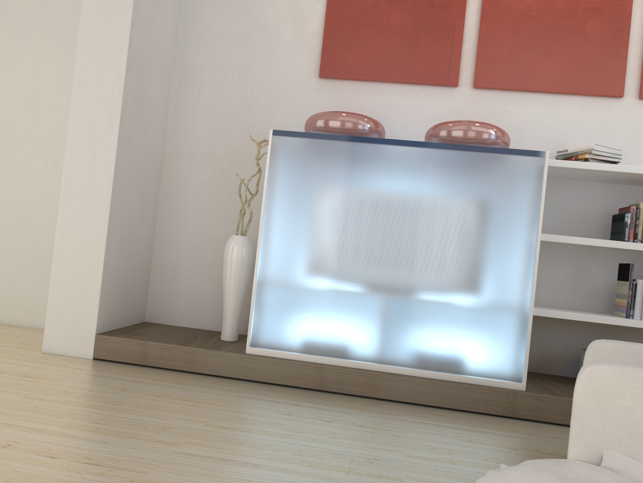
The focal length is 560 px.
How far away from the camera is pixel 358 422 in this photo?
2.81 meters

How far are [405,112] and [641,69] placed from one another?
64.0 inches

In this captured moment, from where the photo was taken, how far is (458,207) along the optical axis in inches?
130

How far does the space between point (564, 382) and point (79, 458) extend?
294 centimetres

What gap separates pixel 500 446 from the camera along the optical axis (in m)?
2.67

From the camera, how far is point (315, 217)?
3405mm

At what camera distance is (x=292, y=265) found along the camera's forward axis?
3414mm

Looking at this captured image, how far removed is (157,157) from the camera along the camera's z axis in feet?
13.7

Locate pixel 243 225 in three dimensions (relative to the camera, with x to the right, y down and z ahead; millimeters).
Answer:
(-546, -112, 3890)

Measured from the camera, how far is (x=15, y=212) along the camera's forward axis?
442cm

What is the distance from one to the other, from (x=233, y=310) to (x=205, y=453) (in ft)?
5.34

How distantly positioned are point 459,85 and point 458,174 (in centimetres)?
101

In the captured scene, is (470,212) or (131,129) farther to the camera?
(131,129)

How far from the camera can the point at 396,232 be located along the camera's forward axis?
3338 millimetres

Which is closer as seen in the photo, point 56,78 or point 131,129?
point 131,129

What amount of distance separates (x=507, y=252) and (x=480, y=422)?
3.19 feet

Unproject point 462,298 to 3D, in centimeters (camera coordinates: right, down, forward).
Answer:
(83, 33, 328)

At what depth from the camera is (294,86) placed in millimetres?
4143

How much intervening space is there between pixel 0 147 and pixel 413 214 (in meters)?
3.36

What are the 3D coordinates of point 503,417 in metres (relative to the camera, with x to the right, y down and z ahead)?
(1.05, 1.01, 3.22)

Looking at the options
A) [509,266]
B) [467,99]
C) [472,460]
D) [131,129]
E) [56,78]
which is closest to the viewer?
[472,460]

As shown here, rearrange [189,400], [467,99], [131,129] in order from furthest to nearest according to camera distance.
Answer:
[467,99] → [131,129] → [189,400]

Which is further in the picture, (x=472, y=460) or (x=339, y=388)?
(x=339, y=388)
